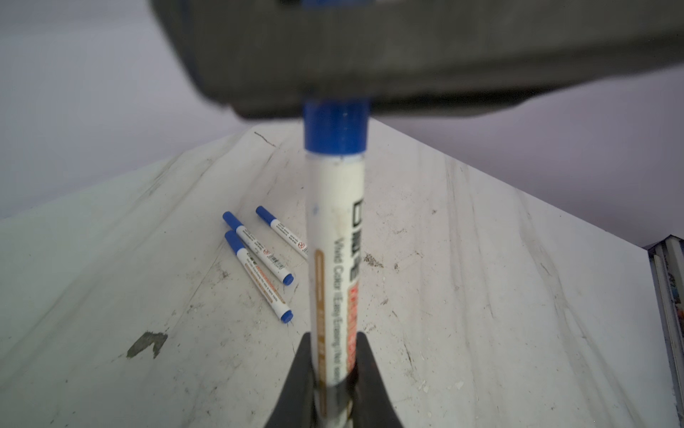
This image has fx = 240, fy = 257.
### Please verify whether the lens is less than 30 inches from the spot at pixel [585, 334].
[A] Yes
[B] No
[A]

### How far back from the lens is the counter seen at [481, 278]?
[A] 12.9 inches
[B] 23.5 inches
[A]

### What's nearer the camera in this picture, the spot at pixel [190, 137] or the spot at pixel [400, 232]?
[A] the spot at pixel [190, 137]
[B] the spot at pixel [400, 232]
[B]

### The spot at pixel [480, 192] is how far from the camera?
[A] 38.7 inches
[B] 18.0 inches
[B]

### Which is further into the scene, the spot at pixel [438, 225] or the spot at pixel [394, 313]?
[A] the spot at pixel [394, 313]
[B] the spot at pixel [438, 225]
[B]

